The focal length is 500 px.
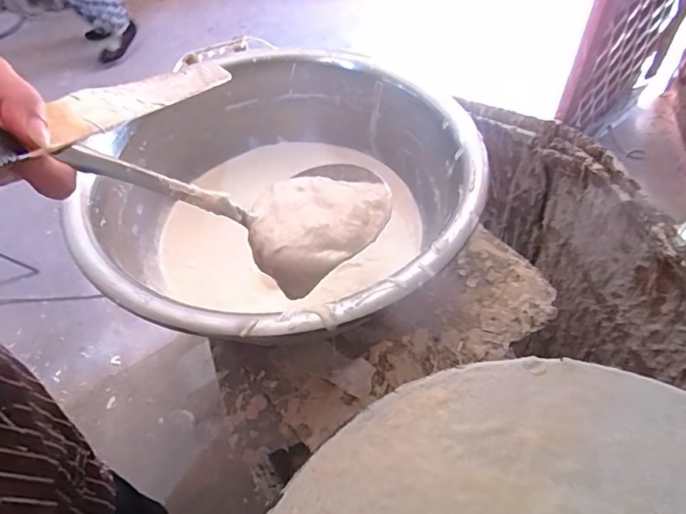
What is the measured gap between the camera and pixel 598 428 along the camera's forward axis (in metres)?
0.311

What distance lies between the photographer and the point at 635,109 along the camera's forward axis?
1876 millimetres

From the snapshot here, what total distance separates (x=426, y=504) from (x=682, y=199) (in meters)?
1.739

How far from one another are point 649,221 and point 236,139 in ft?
2.036

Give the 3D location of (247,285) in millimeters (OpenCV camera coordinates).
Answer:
(-133, 40, 699)

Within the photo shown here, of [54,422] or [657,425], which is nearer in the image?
[657,425]

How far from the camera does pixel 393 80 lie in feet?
2.474

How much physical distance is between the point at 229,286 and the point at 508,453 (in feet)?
1.562

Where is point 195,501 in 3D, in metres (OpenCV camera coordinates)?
(-0.327, 0.541, 1.110)

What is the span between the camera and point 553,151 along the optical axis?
732 mm

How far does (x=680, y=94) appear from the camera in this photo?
71.77 inches

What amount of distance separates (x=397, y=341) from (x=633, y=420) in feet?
1.145

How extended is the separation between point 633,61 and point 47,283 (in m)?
1.981

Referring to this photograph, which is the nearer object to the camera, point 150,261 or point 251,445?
point 251,445

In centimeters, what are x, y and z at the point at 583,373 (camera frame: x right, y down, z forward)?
(16.0, 7.8, 33.5)

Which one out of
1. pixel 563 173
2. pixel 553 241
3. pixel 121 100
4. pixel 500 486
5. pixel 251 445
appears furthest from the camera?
pixel 553 241

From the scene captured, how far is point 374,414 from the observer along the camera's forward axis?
1.071ft

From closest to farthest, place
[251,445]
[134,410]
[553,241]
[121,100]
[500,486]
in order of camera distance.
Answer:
[500,486] < [121,100] < [251,445] < [553,241] < [134,410]

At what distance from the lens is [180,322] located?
48.1 cm

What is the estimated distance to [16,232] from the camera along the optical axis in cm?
159.8

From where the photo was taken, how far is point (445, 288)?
700 millimetres

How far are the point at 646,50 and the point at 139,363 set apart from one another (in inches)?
72.61

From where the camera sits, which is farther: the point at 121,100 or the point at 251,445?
the point at 251,445
